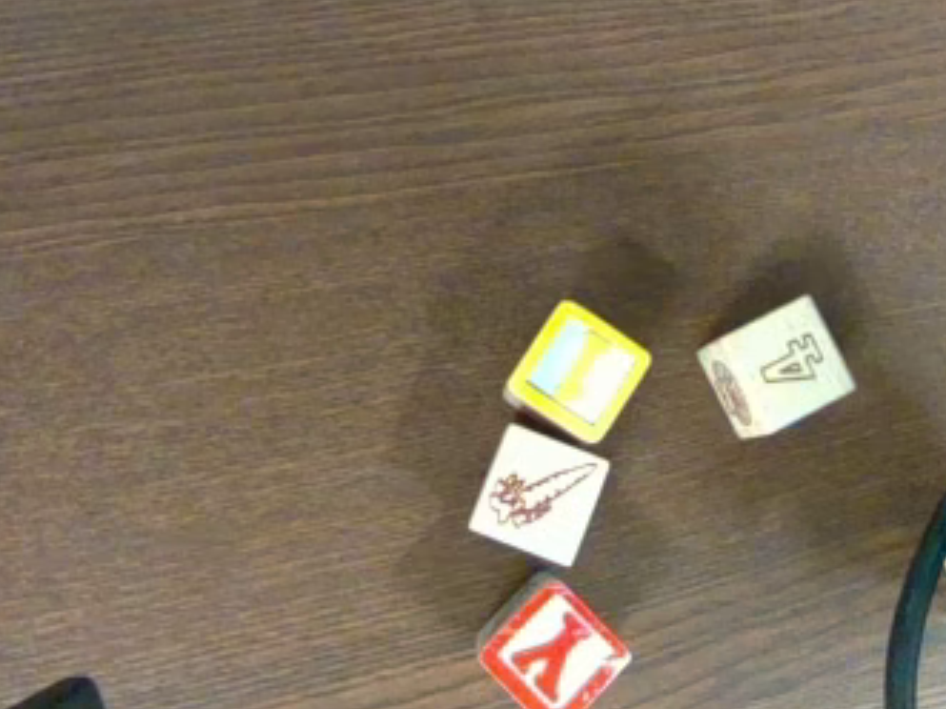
The yellow-faced cube at (581, 370) — how wide is it in reality?
2.9 centimetres
will need to grip the red-bordered cube at (555, 656), how wide is it
1: 1.3 centimetres 2: 3.4 centimetres 3: 2.1 centimetres
2: 3.4 centimetres
How far does the yellow-faced cube at (581, 370) sit from the red drawing at (518, 510)?
1: 4.1 centimetres 2: 10.7 centimetres 3: 17.2 centimetres 4: 6.6 centimetres
1: 4.1 centimetres
